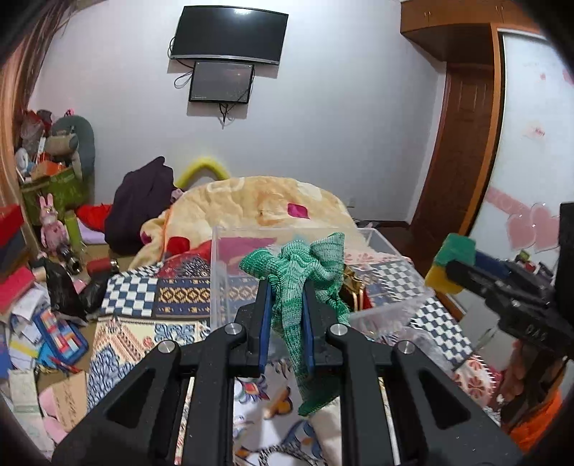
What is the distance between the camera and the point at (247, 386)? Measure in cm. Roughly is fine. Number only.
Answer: 18
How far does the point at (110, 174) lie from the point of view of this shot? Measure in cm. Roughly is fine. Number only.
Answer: 120
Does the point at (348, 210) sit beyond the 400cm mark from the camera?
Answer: no
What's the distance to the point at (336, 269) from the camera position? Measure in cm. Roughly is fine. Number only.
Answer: 13
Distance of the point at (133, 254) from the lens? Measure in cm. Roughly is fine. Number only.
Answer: 67
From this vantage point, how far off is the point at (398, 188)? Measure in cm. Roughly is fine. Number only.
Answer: 206
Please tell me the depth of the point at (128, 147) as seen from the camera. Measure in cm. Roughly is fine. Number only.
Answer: 117
